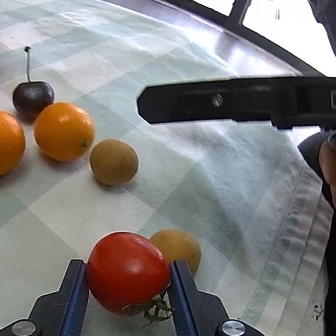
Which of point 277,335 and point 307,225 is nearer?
point 277,335

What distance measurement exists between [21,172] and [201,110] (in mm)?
113

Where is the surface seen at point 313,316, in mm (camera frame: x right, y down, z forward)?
(93, 89, 161)

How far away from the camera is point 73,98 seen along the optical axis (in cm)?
23.8

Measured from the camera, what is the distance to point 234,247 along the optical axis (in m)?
0.178

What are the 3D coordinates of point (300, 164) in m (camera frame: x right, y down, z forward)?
(0.114, -0.005, 0.251)

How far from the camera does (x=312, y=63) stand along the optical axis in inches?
79.88

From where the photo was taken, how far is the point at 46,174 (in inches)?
7.01

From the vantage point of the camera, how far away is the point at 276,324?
14.6 centimetres

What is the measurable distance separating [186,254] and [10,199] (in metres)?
0.101

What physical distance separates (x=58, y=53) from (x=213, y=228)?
0.735ft

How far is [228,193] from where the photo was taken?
0.687 ft

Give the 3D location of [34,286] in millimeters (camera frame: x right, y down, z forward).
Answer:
(-63, 56, 130)

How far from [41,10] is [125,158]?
0.308 metres

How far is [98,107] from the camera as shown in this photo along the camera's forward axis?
238 millimetres

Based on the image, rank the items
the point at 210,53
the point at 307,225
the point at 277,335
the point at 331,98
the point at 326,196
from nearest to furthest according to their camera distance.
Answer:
the point at 331,98 < the point at 277,335 < the point at 307,225 < the point at 326,196 < the point at 210,53

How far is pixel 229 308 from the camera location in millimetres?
148

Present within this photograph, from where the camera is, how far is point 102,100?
245 millimetres

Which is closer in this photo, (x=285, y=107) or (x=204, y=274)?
(x=285, y=107)

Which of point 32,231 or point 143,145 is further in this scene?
point 143,145

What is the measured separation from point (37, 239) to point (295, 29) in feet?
9.120

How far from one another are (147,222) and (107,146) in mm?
50

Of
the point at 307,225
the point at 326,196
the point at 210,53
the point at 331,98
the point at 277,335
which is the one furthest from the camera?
the point at 210,53
